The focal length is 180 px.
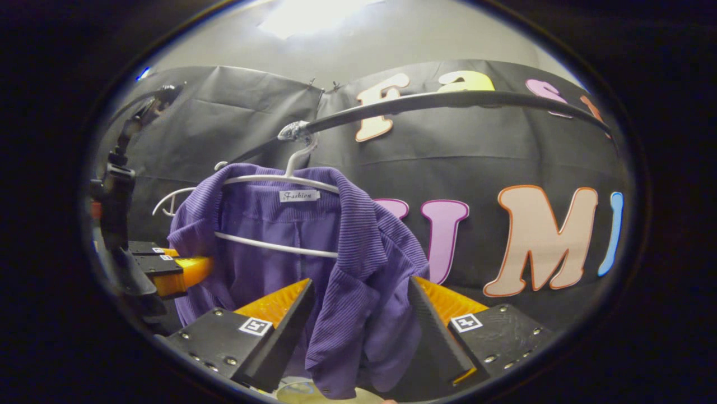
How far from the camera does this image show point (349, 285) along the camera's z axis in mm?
190

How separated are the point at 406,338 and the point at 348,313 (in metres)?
0.117

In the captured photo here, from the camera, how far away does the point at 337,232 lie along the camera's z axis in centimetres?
22.3

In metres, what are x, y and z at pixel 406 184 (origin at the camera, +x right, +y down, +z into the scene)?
(0.135, -0.072, 0.501)

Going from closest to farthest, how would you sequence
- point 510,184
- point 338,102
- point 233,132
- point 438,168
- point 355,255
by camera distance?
point 355,255, point 510,184, point 438,168, point 233,132, point 338,102

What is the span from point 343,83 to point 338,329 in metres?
1.280

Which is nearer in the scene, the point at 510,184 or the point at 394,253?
the point at 394,253

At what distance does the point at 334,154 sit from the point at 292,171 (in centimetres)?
51.8

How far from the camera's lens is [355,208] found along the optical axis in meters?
0.202

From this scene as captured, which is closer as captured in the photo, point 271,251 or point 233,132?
point 271,251

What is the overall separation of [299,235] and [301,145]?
647 millimetres

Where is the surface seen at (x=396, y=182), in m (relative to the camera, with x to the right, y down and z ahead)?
(0.111, -0.080, 0.521)

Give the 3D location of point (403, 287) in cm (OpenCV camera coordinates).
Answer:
(5.5, 11.6, 20.2)

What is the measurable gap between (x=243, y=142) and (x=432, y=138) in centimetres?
68.3

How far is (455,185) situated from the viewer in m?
0.413

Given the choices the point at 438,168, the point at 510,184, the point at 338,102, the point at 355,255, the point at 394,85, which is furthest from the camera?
the point at 338,102

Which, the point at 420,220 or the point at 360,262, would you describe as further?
the point at 420,220

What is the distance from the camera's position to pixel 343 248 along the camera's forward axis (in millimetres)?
190

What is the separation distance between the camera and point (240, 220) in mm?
211

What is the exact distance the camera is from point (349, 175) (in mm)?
635

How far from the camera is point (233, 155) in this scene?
530mm

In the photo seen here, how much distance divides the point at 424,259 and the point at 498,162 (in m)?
0.361

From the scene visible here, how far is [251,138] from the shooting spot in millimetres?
577
